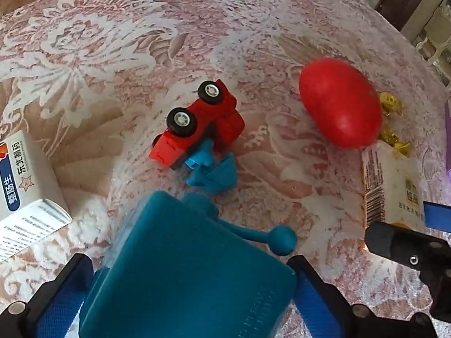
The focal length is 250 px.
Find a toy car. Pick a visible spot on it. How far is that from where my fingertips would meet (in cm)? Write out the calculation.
Where the fingertips would meet: at (188, 253), depth: about 13.1 cm
Toy car: at (213, 118), depth: about 12.1 cm
Forward = object depth - fingertip depth = 12.1 - 13.1 = -1.0 cm
Right of the fingertips: about 1.2 cm
Down from the fingertips: about -7.0 cm
Distance = sqrt(forward^2 + right^2 + down^2) = sqrt((-1.0)^2 + 1.2^2 + (-7.0)^2) = 7.2 cm
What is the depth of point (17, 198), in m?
0.084
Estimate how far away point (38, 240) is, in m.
0.114
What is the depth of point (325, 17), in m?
0.251
